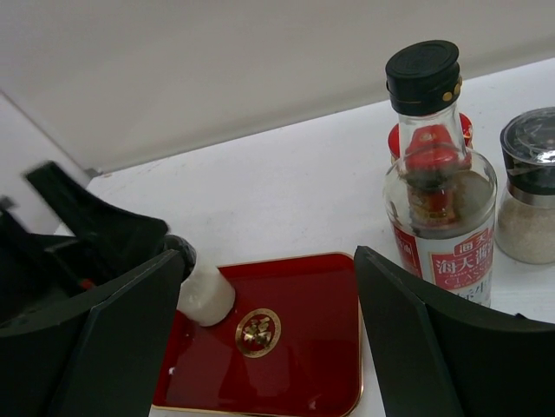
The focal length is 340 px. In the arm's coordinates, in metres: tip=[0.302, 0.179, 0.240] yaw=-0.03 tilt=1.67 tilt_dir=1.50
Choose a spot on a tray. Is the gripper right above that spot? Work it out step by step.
Tray: pixel (282, 356)
Spot straight below the gripper: (378, 403)
Gap right in the picture ≈ -0.086 m
Gap up in the picture ≈ 0.053 m
Picture right, in the arm's axes = (cos(yaw), sin(yaw)) = (cos(-0.03), sin(-0.03)) = (1.000, -0.030)
Picture up, in the arm's axes = (-sin(yaw), cos(yaw)) = (0.030, 1.000)
Move = gap right * picture right + gap up * picture up = -0.086 * (1.000, -0.030) + 0.053 * (0.030, 1.000) = (-0.084, 0.056) m
Target = tip + move = (0.302, 0.179) + (-0.084, 0.056) = (0.218, 0.235) m
Length of the move = sqrt((-0.084)^2 + 0.056^2) = 0.101 m
Lined up (within 0.02 m)? 0.101 >= 0.02, so no
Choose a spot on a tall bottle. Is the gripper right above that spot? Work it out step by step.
Tall bottle: pixel (440, 190)
Spot straight below the gripper: (378, 403)
Gap right in the picture ≈ 0.085 m
Gap up in the picture ≈ 0.050 m
Picture right, in the arm's axes = (cos(yaw), sin(yaw)) = (cos(-0.03), sin(-0.03)) = (1.000, -0.030)
Picture up, in the arm's axes = (-sin(yaw), cos(yaw)) = (0.030, 1.000)
Move = gap right * picture right + gap up * picture up = 0.085 * (1.000, -0.030) + 0.050 * (0.030, 1.000) = (0.087, 0.047) m
Target = tip + move = (0.302, 0.179) + (0.087, 0.047) = (0.389, 0.226) m
Length of the move = sqrt(0.087^2 + 0.047^2) = 0.099 m
Lined up (within 0.02 m)? 0.099 >= 0.02, so no
